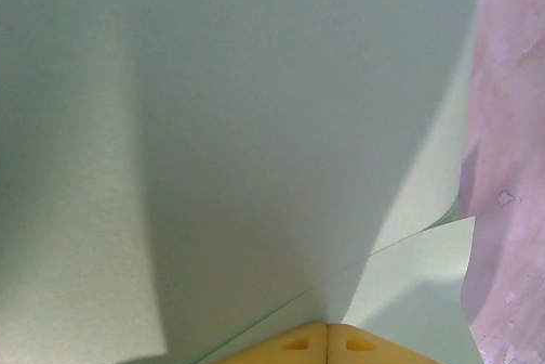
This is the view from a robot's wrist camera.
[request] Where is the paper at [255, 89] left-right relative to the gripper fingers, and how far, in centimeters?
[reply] left by 1.1 cm
